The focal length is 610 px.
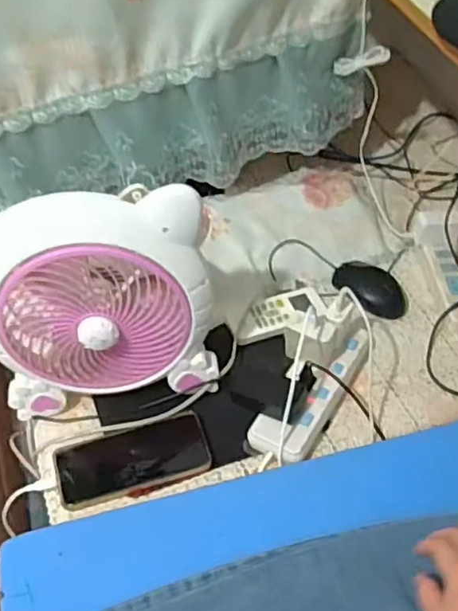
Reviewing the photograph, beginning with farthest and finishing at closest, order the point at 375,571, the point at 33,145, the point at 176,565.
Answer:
the point at 33,145 > the point at 176,565 > the point at 375,571

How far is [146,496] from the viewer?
2.157 feet

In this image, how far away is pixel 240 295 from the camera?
817 millimetres

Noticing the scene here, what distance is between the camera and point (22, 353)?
666mm

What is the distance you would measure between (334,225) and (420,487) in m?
0.399

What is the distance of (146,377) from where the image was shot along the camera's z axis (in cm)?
71.5

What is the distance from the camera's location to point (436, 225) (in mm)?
826

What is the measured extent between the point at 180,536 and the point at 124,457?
22.9 centimetres

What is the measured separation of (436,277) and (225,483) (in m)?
0.400

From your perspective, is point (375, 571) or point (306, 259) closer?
point (375, 571)

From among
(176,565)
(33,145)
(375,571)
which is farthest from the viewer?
(33,145)

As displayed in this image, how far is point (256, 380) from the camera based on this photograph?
2.514 feet

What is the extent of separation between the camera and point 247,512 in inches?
25.74

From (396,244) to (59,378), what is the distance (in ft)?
1.637

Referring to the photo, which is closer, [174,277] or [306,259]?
[174,277]

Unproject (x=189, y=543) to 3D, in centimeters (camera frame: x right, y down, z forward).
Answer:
(-4.2, 25.7, 63.6)

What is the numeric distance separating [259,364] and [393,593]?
1.093ft

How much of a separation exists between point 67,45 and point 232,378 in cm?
40.5

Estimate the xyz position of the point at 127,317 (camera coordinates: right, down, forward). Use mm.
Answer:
(-100, 18, 653)

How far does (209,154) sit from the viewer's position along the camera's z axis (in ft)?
2.782

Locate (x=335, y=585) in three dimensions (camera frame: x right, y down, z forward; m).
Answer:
(0.099, 0.261, 0.528)

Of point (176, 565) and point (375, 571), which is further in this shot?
point (176, 565)

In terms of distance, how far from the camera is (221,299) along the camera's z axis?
0.810 metres
